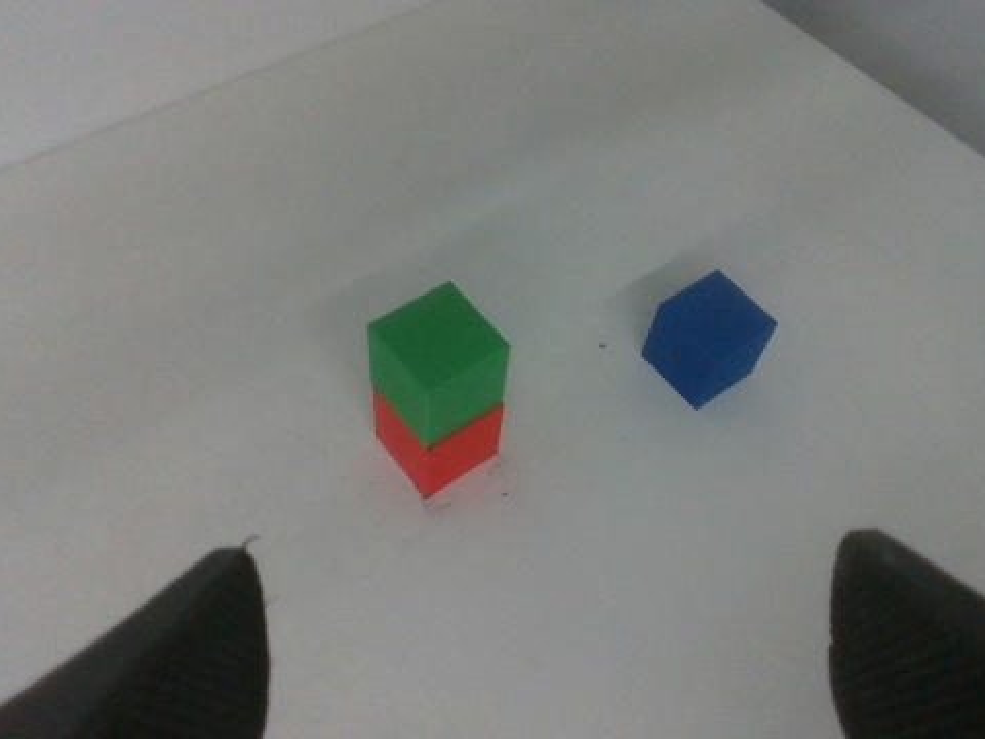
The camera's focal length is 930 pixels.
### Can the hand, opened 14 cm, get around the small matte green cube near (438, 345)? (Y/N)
Y

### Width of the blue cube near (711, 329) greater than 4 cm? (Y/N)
Y

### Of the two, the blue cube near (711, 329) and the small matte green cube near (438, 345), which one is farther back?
the blue cube

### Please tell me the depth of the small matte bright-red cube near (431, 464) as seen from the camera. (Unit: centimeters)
48.6 cm

